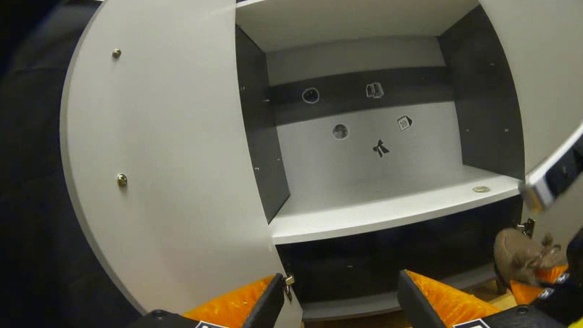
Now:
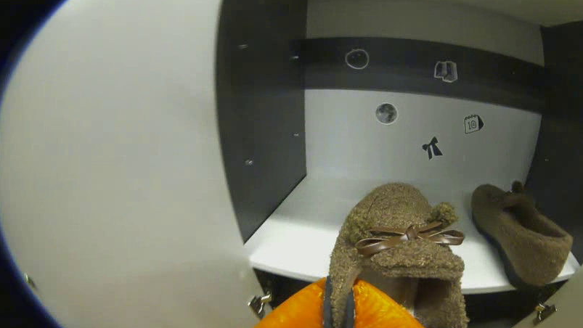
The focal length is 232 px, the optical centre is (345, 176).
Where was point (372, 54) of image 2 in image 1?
[320, 89]
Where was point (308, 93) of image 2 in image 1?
[279, 128]
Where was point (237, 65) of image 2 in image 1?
[243, 100]
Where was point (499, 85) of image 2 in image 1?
[415, 91]
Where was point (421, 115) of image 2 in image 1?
[365, 126]
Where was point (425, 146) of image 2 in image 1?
[375, 148]
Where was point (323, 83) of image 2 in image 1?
[289, 119]
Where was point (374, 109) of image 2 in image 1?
[331, 130]
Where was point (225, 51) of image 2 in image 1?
[238, 89]
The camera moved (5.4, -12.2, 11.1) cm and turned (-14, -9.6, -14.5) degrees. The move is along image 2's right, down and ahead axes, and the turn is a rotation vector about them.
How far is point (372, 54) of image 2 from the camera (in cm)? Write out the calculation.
Same point in image 1: (320, 89)
Lens distortion: too large to triangulate
Estimated depth ≈ 36.7 cm
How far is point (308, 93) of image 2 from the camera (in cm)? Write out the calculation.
Same point in image 1: (279, 128)
Lens distortion: too large to triangulate
Estimated depth ≈ 42.2 cm
